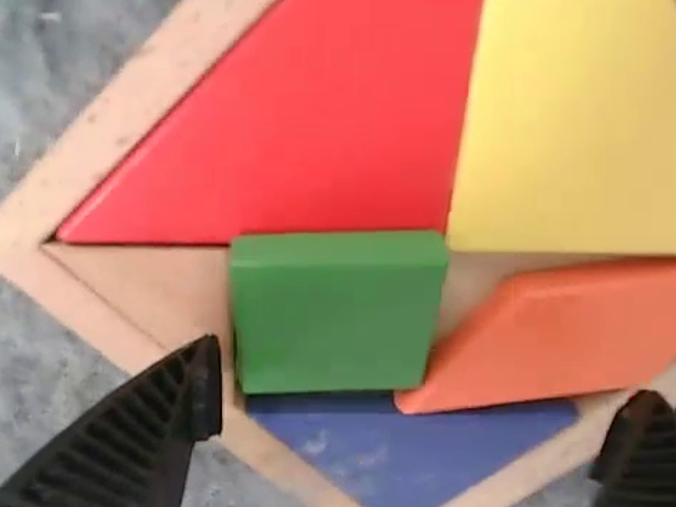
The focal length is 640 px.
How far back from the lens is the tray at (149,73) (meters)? 0.109 meters
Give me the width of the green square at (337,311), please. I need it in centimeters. 3.9 centimeters
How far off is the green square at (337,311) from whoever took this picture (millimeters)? 121 millimeters
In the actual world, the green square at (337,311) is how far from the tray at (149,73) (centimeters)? 5.4 centimeters
